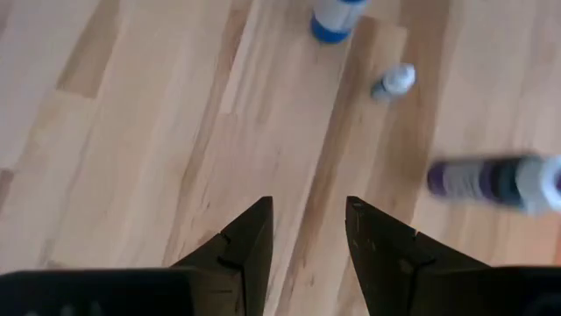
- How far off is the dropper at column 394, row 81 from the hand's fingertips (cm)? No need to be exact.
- The gap is 13 cm.
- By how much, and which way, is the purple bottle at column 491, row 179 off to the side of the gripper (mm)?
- Roughly 112 mm to the right for the purple bottle at column 491, row 179.
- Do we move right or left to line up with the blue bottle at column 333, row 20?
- It's right for the blue bottle at column 333, row 20.
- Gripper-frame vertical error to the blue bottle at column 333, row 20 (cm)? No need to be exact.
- The up/down offset of the blue bottle at column 333, row 20 from the tool axis, in the gripper's own frame, is 8 cm up.
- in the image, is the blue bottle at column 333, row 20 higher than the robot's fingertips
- Yes.
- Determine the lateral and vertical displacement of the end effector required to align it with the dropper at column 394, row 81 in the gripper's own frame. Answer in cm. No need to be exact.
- Aligning the claw with the dropper at column 394, row 81 in the tool frame takes 7 cm to the right and 4 cm up.
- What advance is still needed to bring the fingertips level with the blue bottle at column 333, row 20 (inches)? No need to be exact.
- 5 in along the approach axis.
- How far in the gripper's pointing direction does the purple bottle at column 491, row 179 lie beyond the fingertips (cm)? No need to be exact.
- 6 cm from the fingertips.
